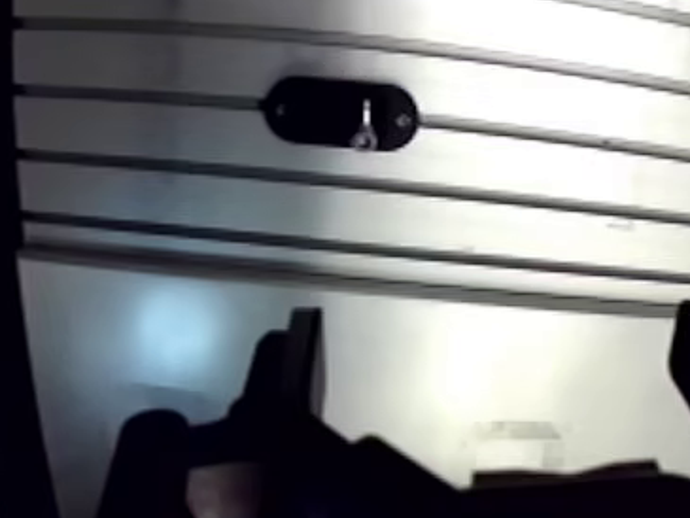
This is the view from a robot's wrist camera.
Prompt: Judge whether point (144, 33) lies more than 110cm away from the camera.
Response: no

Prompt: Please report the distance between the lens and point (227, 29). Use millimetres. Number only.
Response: 471

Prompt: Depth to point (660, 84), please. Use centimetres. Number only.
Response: 47.8

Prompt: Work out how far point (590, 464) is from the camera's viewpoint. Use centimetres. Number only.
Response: 60.3

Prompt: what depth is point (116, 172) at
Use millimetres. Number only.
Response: 513

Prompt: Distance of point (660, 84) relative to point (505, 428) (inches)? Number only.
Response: 11.9

